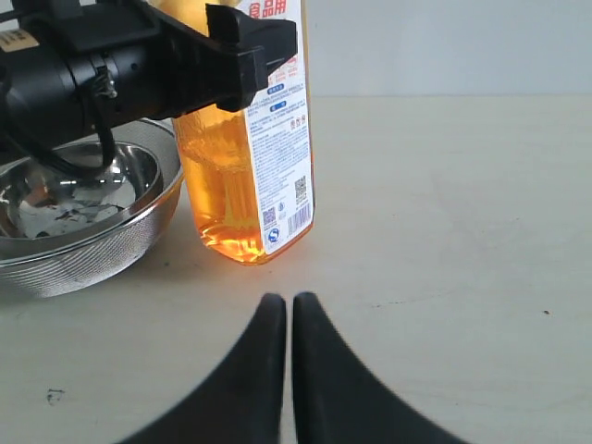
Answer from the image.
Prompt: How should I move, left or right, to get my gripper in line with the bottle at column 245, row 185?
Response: Left

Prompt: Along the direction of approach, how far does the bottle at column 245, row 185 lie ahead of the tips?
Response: Approximately 18.0 cm

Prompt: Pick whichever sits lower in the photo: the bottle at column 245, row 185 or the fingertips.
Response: The fingertips

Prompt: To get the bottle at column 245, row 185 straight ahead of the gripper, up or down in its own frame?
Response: Down

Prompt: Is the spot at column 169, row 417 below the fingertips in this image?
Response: Yes

